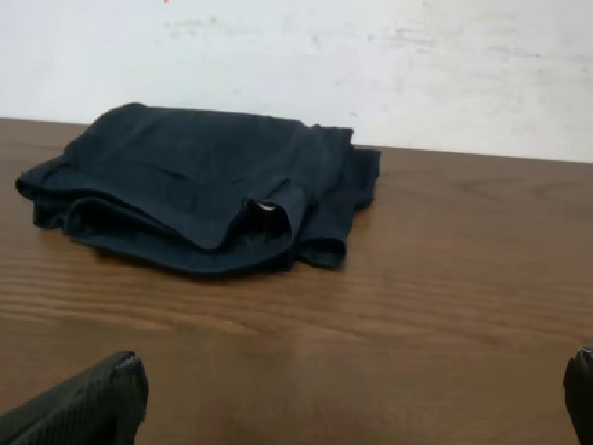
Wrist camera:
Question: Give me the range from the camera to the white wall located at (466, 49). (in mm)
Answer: Roughly 523 millimetres.

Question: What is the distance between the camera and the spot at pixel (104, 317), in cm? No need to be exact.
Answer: Around 34 centimetres.

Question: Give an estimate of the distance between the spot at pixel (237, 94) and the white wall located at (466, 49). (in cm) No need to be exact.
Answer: It comes to 29 centimetres.

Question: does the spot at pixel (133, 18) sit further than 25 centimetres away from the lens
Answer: yes

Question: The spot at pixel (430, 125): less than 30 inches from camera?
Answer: yes

